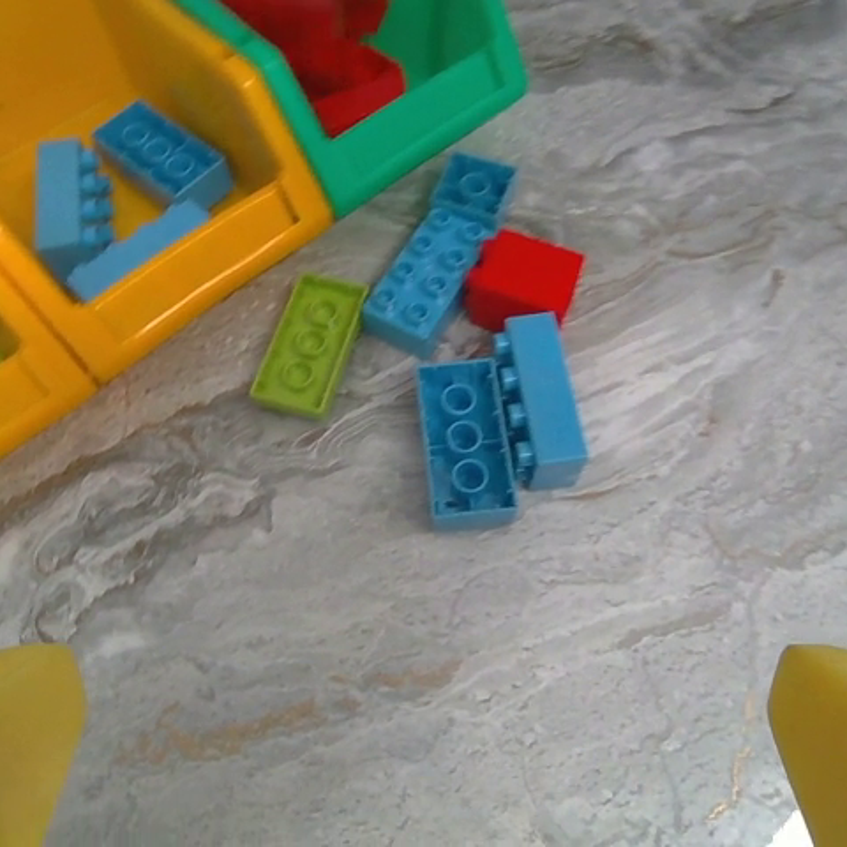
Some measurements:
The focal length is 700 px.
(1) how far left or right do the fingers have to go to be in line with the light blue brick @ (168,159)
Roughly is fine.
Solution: Close to 12 centimeters to the left.
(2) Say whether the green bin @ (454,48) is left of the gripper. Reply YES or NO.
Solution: NO
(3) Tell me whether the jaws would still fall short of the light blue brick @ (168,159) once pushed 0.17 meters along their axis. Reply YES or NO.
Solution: YES
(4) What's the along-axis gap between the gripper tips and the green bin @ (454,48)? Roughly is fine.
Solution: Around 32 centimeters forward.
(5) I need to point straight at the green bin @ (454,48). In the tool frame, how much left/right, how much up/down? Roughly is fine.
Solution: Go 1 centimeter to the right and 9 centimeters up.
